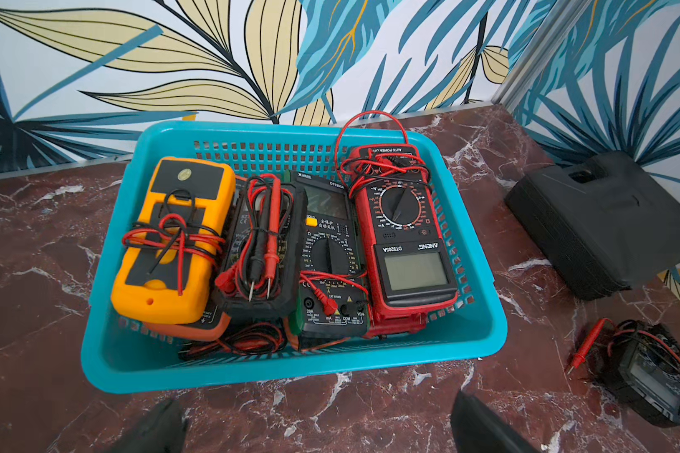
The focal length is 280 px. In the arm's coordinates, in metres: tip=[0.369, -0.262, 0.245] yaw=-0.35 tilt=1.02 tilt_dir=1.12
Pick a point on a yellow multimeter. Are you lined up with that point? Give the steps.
Yellow multimeter: at (192, 186)
Going straight down, the gripper lands at: (280, 423)
Gap right in the image ≈ -0.095 m
Gap up in the image ≈ 0.165 m
Image right, in the arm's axes = (cos(yaw), sin(yaw)) = (cos(-0.35), sin(-0.35)) = (0.939, -0.343)
Image up, in the arm's axes = (-sin(yaw), cos(yaw)) = (0.343, 0.939)
Move = gap right × image right + gap up × image up = -0.095 × (0.939, -0.343) + 0.165 × (0.343, 0.939) = (-0.033, 0.188) m
Target = tip + move = (0.369, -0.262) + (-0.033, 0.188) = (0.336, -0.074) m
Distance to move = √((-0.033)² + 0.188²) = 0.191 m
Lined up (within 0.02 m)? 0.191 ≥ 0.02, so no
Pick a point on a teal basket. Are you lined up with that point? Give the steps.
Teal basket: at (131, 362)
Going straight down, the gripper lands at: (280, 423)
Gap right in the image ≈ -0.127 m
Gap up in the image ≈ 0.038 m
Image right, in the arm's axes = (cos(yaw), sin(yaw)) = (cos(-0.35), sin(-0.35)) = (0.939, -0.343)
Image up, in the arm's axes = (-sin(yaw), cos(yaw)) = (0.343, 0.939)
Move = gap right × image right + gap up × image up = -0.127 × (0.939, -0.343) + 0.038 × (0.343, 0.939) = (-0.106, 0.079) m
Target = tip + move = (0.369, -0.262) + (-0.106, 0.079) = (0.263, -0.183) m
Distance to move = √((-0.106)² + 0.079²) = 0.132 m
Lined up (within 0.02 m)? 0.132 ≥ 0.02, so no
